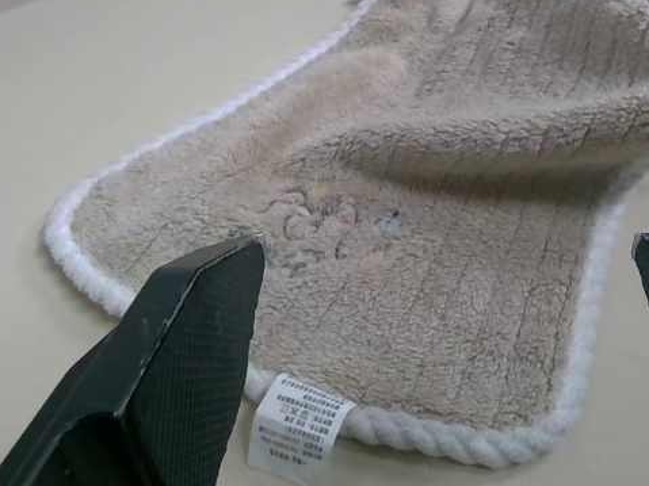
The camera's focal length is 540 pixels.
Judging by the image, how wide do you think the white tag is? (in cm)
2.2 centimetres
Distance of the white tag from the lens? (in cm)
14.4 centimetres
